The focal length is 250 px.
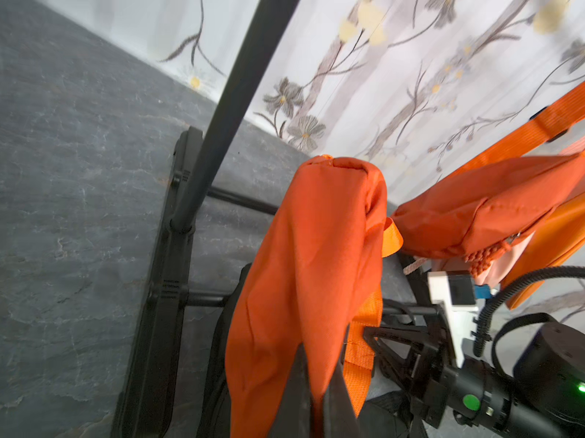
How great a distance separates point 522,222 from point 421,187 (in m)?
0.55

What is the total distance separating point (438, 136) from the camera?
2.239 feet

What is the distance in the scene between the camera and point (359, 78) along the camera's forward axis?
1.861 feet

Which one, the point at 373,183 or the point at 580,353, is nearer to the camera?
the point at 373,183

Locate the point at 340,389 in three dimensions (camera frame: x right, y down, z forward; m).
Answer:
(0.014, 0.046, 0.070)

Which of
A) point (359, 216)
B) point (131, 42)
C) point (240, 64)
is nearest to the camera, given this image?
point (359, 216)

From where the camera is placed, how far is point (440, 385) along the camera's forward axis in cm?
23.5

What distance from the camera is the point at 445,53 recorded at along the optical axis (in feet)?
1.76

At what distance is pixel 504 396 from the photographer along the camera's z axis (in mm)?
222

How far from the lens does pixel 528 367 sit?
0.21 meters

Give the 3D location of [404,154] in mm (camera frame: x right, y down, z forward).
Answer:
(348, -186, 719)

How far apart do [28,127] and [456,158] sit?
0.94 metres

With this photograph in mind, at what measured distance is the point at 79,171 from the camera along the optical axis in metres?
0.31

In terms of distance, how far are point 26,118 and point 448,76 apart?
2.534ft

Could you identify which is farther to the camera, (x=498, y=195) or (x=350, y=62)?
(x=350, y=62)

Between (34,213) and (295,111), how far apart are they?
0.50 meters

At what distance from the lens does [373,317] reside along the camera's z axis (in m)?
0.31
